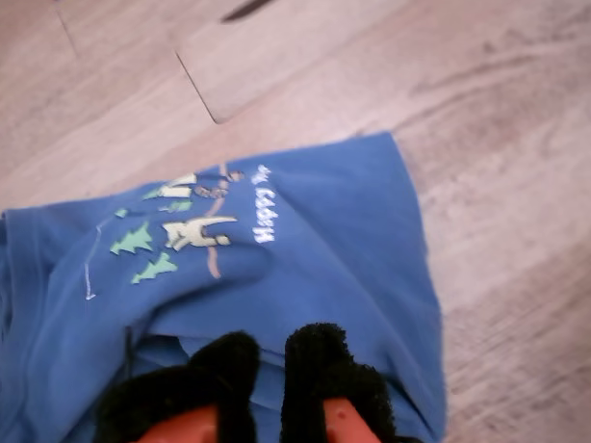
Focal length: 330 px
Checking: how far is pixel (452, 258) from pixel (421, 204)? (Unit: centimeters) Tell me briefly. A straight line from pixel (452, 258) to pixel (421, 204) would be 4.2 centimeters long.
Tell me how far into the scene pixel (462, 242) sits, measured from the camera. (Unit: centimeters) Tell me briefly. The distance between the lens and pixel (462, 242) is 23.1 centimeters.
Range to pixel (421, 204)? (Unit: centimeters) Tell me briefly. Pixel (421, 204) has a depth from the camera of 24.1 centimeters.
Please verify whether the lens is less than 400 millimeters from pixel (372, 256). Yes.
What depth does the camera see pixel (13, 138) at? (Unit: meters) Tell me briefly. Pixel (13, 138) is at a depth of 0.309 meters.
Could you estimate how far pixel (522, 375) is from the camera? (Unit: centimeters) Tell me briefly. The distance from the camera to pixel (522, 375) is 20.7 centimeters.
